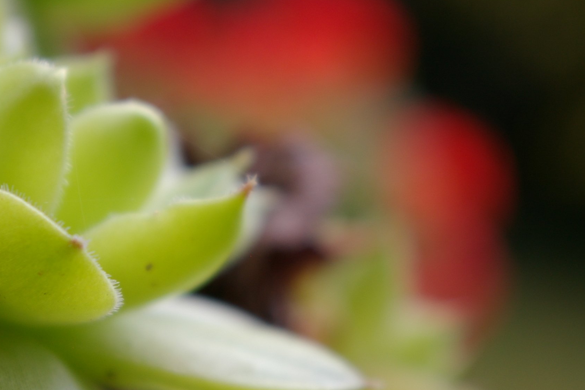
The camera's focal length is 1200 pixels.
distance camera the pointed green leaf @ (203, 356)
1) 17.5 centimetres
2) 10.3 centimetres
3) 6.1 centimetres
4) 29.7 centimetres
2
